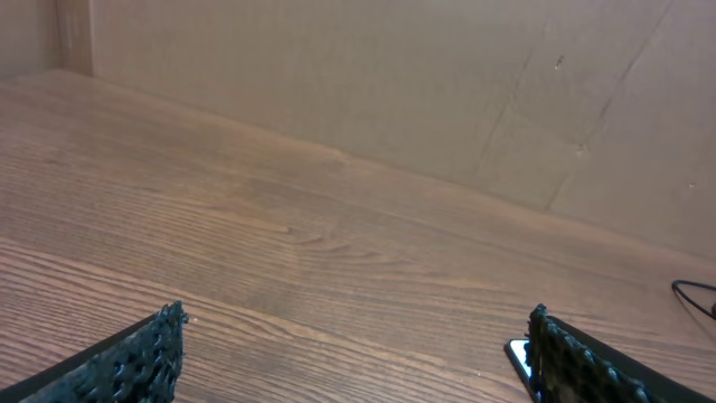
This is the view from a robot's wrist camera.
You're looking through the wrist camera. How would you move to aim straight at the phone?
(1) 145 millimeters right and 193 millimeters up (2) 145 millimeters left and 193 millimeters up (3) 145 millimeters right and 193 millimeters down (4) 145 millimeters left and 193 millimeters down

3

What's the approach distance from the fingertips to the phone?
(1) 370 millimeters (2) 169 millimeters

2

